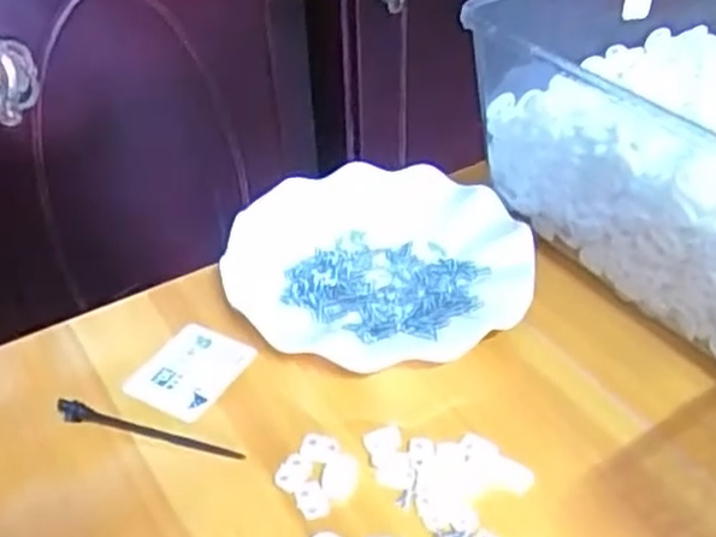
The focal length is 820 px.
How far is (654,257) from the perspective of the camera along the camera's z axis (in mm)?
442

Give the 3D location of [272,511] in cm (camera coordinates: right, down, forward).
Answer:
(-4.0, 11.4, 38.7)

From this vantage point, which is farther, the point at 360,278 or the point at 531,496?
the point at 360,278

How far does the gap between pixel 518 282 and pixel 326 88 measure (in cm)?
41.5

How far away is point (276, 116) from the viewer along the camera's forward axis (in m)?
0.836

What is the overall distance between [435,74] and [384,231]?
35.5 centimetres

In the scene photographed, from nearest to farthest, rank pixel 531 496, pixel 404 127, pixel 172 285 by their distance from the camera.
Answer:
1. pixel 531 496
2. pixel 172 285
3. pixel 404 127

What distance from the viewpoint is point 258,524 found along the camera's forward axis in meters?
0.382

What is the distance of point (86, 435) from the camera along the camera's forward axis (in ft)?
2.832

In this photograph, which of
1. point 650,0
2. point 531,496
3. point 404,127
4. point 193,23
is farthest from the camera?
point 404,127

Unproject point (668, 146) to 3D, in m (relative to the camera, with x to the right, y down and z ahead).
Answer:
(0.162, -0.064, 0.423)

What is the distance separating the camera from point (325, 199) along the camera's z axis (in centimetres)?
55.1

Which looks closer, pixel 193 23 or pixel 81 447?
pixel 193 23

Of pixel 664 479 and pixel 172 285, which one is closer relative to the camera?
pixel 664 479

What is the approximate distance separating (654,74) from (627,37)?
0.037m

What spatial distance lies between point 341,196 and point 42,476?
0.535 meters

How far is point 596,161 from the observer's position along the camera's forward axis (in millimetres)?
445

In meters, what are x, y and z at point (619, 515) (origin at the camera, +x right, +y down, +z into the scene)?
(0.122, 0.115, 0.380)

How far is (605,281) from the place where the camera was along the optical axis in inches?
19.36

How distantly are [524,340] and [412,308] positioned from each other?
6.8cm

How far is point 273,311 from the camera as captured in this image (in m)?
0.476

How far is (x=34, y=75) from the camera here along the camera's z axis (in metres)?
0.685

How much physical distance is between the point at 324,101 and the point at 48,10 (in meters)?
0.277
